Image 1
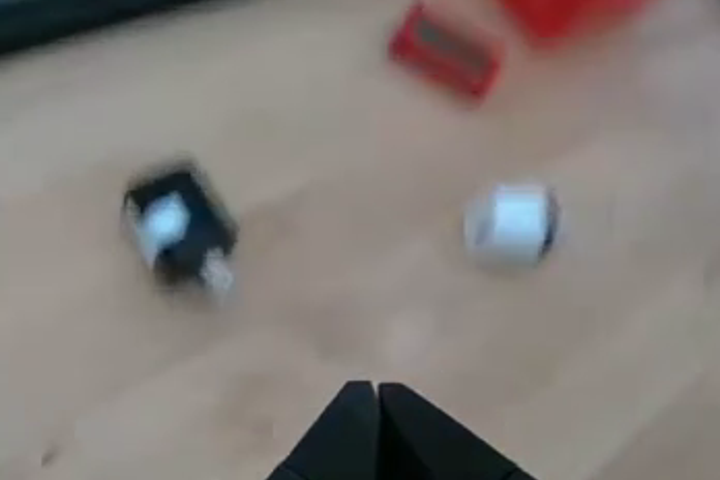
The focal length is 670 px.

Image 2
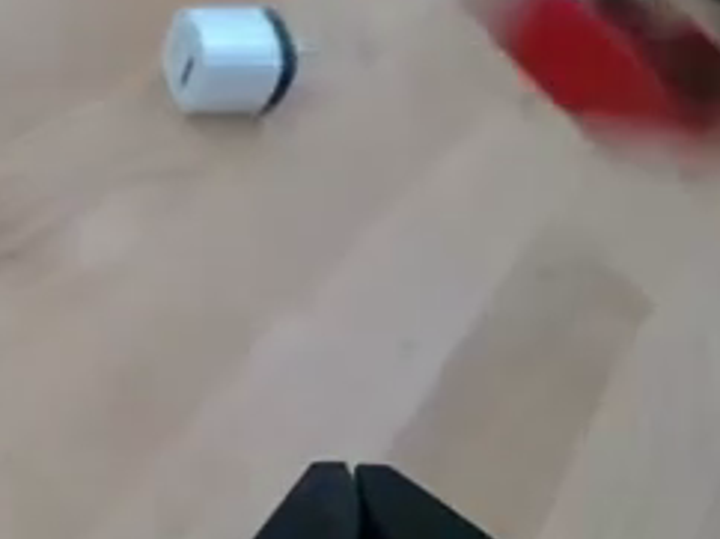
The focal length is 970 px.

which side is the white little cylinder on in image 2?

left

